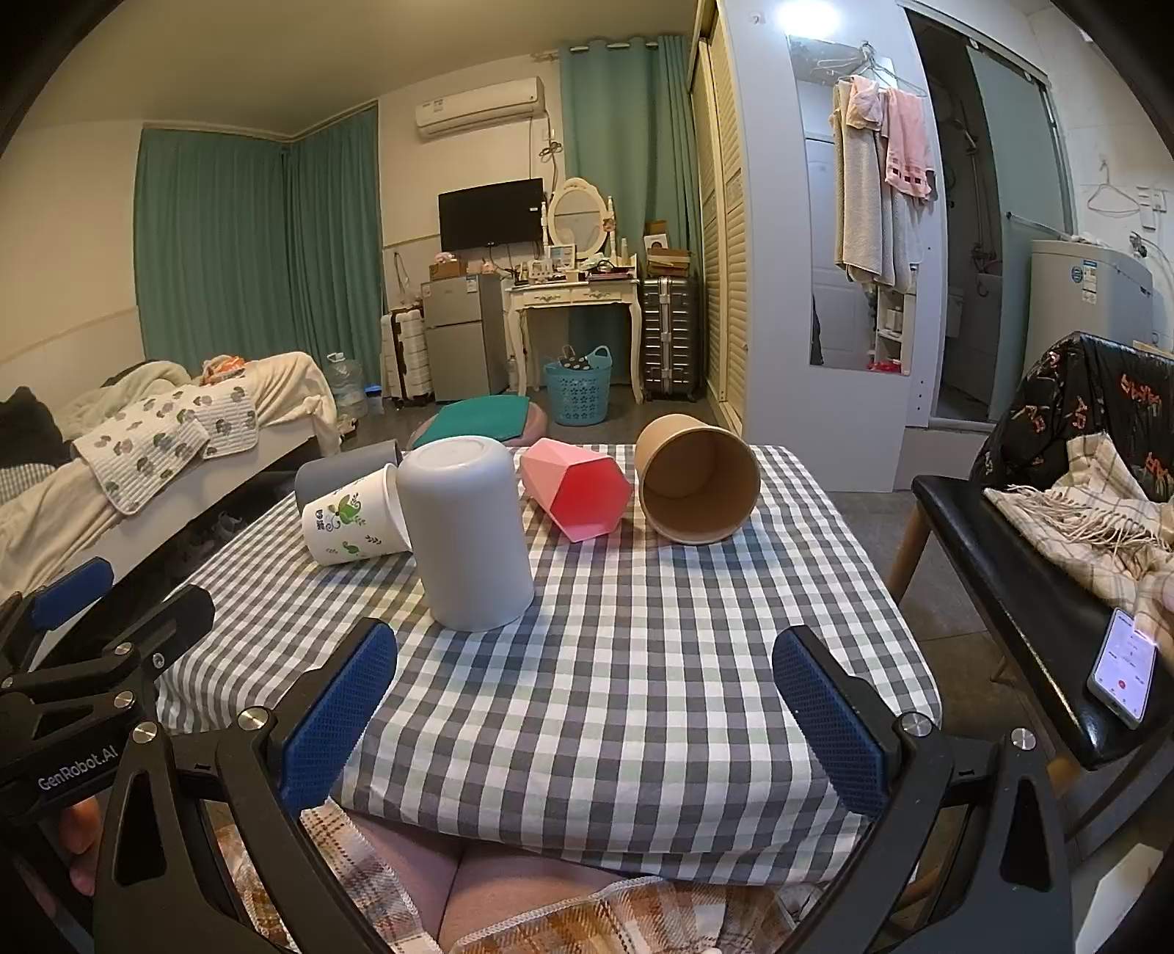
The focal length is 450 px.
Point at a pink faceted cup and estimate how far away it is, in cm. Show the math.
Position in the image: (577, 489)
Edges: (545, 512), (608, 455)
Size in the image = √((608 - 545)² + (512 - 455)²) = 85 px
True size ≈ 6.0 cm
Distance from the camera = focal length · true size / size in the image = 450 · 6.0 / 85 = 31.8 cm
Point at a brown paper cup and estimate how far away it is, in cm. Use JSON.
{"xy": [698, 479], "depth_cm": 37.6}
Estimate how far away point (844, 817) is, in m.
0.143
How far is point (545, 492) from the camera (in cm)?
33.1
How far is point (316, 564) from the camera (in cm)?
32.1
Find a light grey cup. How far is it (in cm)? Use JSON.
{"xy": [467, 533], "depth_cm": 22.9}
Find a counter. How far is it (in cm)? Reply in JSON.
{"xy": [646, 690], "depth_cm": 20.6}
